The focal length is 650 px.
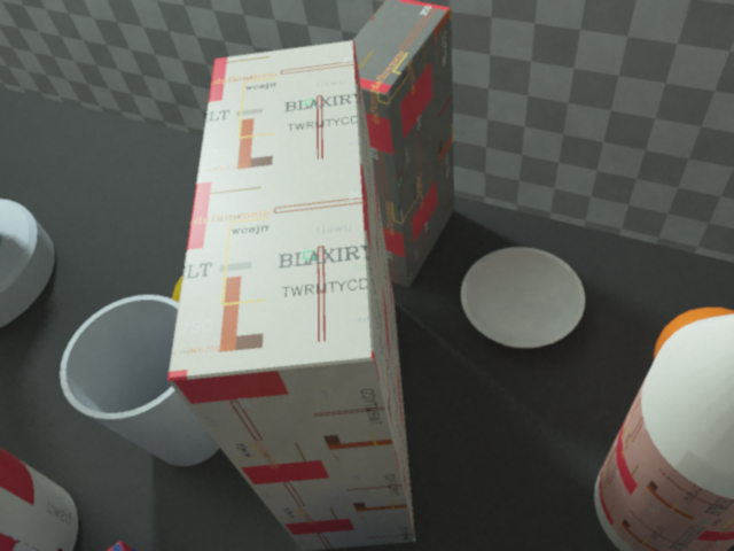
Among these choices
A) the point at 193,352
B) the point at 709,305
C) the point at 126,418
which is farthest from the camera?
the point at 709,305

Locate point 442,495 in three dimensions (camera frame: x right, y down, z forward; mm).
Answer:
(44, 128, 382)

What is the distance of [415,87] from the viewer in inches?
14.28

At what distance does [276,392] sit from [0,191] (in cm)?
49.1

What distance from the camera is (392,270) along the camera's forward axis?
46.2cm

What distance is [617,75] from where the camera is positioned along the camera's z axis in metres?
0.64

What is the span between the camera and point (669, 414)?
247 mm

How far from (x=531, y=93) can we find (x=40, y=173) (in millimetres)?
493

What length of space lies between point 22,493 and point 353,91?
0.877 ft

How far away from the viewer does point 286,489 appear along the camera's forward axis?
0.29m

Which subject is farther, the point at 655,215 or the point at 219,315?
the point at 655,215

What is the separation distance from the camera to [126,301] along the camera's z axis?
0.37m

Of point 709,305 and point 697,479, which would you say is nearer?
point 697,479

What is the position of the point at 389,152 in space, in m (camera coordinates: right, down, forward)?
(0.012, -0.069, 0.365)

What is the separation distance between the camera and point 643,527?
31.3 centimetres

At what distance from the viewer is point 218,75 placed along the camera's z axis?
0.953 feet

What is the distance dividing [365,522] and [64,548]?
0.18 m
